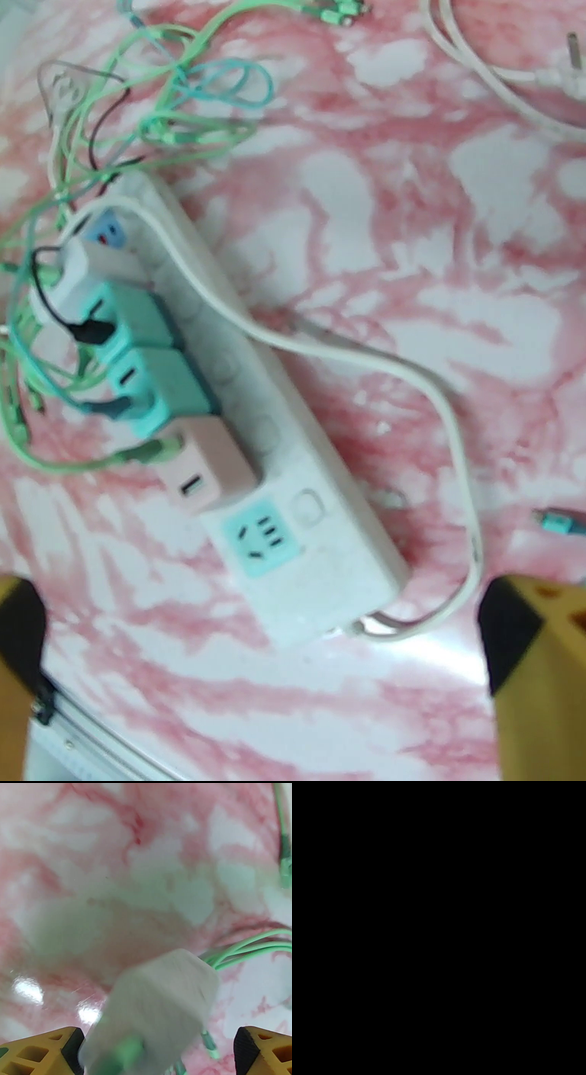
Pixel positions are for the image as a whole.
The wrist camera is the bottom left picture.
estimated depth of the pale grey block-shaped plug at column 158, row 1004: 74 mm
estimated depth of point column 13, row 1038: 115 mm
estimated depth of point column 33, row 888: 102 mm
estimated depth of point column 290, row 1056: 64 mm
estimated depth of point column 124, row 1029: 73 mm
